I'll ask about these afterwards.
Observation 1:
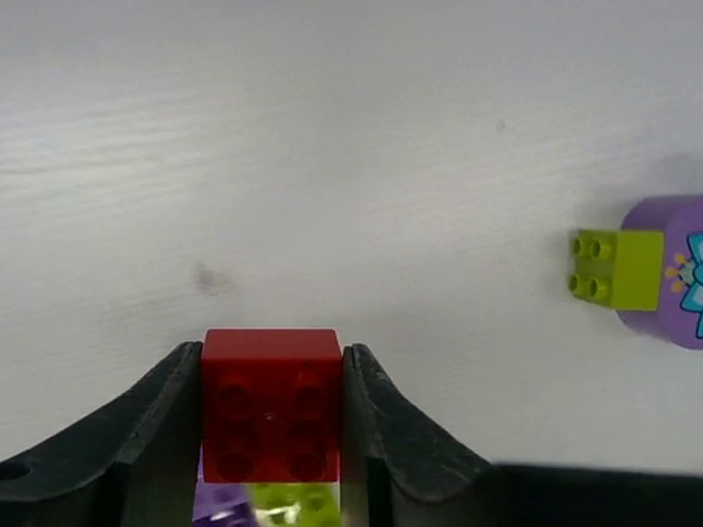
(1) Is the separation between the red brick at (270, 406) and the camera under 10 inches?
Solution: yes
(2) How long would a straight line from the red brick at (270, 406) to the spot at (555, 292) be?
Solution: around 7.2 inches
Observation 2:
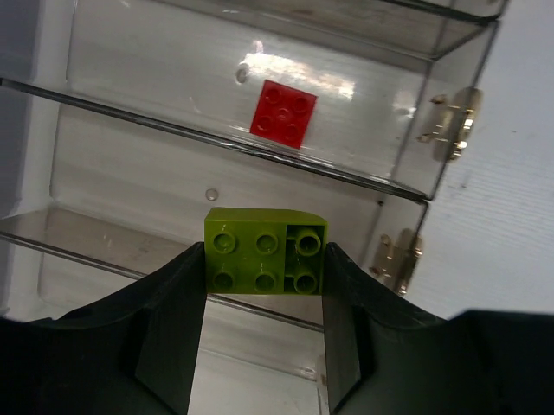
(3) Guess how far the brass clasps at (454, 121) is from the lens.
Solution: around 6.1 inches
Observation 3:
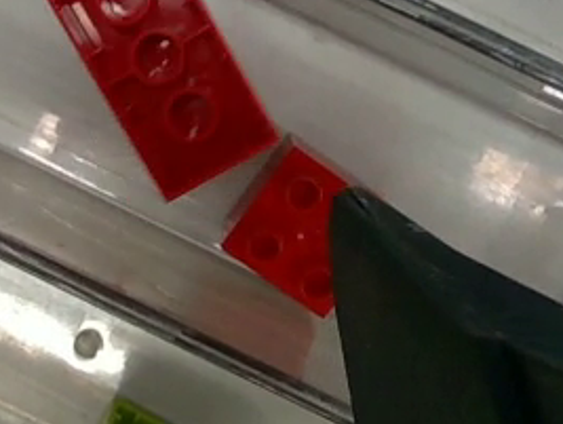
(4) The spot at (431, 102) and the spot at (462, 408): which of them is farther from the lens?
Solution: the spot at (431, 102)
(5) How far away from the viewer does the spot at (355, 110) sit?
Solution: around 8.6 inches
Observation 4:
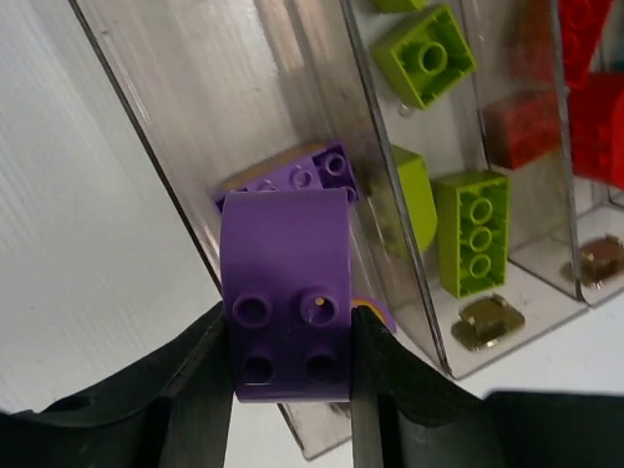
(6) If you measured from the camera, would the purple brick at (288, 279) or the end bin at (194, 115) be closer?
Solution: the purple brick
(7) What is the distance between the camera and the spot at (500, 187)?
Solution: around 10.0 inches
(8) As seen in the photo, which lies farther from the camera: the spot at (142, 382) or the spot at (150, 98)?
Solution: the spot at (150, 98)
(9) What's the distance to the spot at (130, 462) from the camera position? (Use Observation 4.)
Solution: around 2.3 inches
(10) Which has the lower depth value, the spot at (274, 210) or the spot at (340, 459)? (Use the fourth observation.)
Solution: the spot at (274, 210)
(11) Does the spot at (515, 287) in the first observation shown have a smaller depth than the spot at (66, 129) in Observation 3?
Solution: no
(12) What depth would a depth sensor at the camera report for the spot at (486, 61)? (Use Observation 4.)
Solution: around 9.8 inches
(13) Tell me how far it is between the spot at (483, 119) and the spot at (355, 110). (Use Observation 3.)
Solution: around 1.3 inches
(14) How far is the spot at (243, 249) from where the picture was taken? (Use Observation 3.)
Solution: around 8.0 inches
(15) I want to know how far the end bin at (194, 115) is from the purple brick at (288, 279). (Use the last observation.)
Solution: around 4.8 inches
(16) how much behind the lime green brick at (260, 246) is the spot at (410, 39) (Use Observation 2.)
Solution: around 2.0 inches
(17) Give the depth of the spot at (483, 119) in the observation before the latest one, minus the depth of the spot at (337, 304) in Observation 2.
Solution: 4.5 inches
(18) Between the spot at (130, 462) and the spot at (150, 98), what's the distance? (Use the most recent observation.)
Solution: around 7.0 inches
